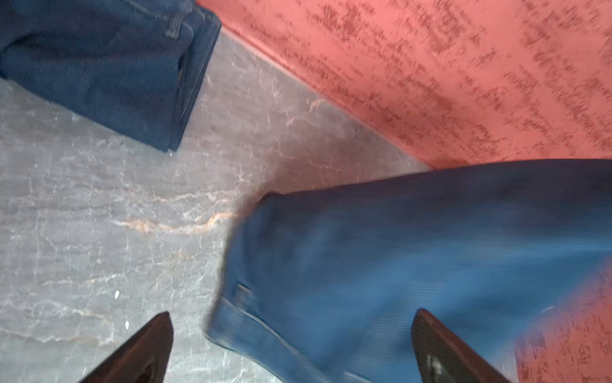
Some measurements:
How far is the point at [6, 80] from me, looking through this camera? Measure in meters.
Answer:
0.217
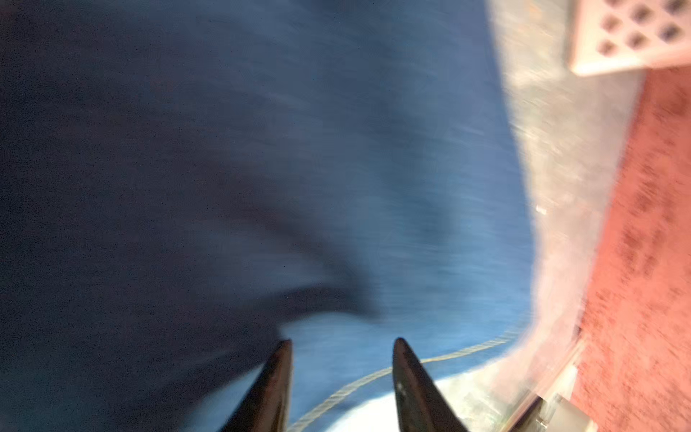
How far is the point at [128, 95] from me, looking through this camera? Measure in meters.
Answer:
0.064
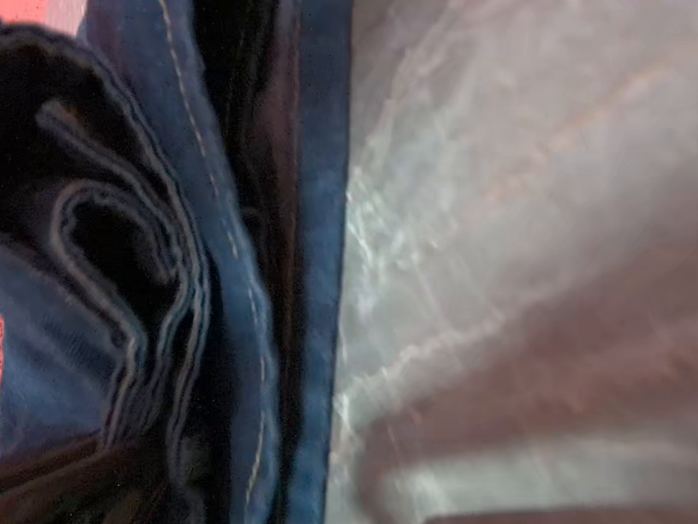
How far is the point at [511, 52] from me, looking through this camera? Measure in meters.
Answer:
0.086
